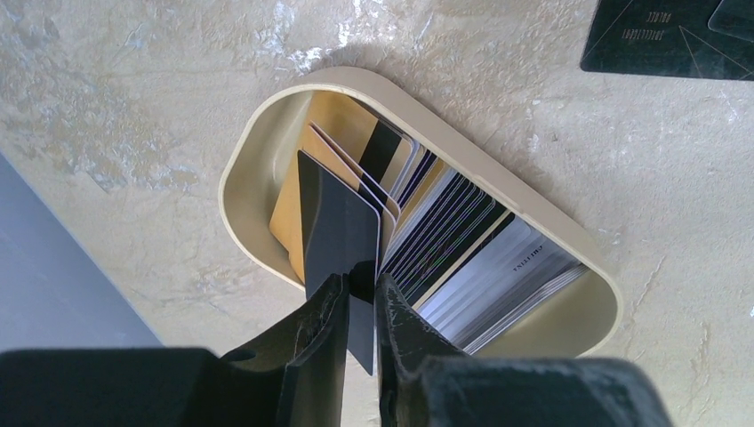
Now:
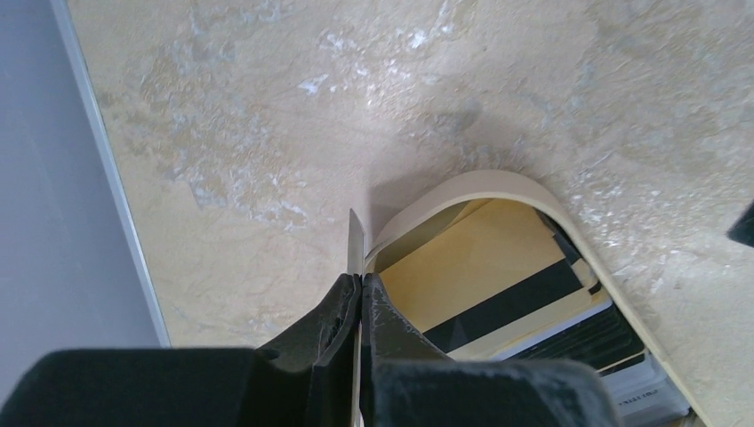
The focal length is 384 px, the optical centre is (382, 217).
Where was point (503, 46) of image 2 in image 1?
out of view
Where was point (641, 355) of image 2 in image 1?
[510, 215]
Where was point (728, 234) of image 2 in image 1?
[581, 66]
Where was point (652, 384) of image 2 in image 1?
[533, 241]
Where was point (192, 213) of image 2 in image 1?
[104, 200]
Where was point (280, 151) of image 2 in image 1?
[143, 116]
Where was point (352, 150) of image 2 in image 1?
[201, 94]
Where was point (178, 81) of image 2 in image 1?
[26, 75]
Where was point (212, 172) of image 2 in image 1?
[100, 155]
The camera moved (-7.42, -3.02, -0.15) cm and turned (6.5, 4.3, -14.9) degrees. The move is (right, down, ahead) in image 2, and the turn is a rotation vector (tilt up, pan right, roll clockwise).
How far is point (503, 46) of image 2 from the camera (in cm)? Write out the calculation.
In image 1: out of view, so can't triangulate
Depth by eye: about 16.1 cm
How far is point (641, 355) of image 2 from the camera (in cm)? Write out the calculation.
In image 1: (510, 215)
Lens distortion: small
With the camera's turn undone = (510, 215) rotated by (-6.5, -4.3, 14.9) degrees = (471, 287)
Parallax in x = 471 - 641 = -170 px
Pixels from centre = 471 - 382 = 89 px
Depth = (focal length * move right - pixels from centre * move ahead) / parallax = (384 * (-7.42) - 89 * (-0.15)) / (-170) = (-2849.28 - (-13.35)) / (-170) = -2835.93 / (-170) = 16.7 cm
